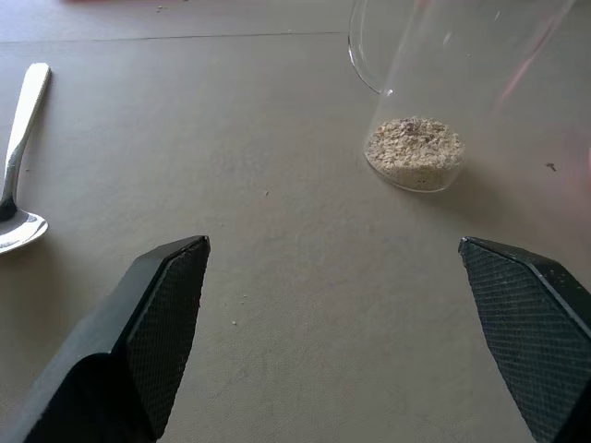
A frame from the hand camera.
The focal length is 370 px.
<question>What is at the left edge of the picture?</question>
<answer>It is a shiny metal spoon.</answer>
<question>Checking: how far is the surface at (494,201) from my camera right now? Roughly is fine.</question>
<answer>It's about 8 inches away.</answer>
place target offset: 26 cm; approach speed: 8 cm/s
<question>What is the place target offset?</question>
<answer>26 cm</answer>
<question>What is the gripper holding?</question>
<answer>Nothing, it's empty.</answer>
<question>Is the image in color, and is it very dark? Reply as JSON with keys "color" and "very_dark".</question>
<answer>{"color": true, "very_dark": false}</answer>
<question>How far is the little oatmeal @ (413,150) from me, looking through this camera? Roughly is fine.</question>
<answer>The little oatmeal @ (413,150) sits about 9 inches away.</answer>
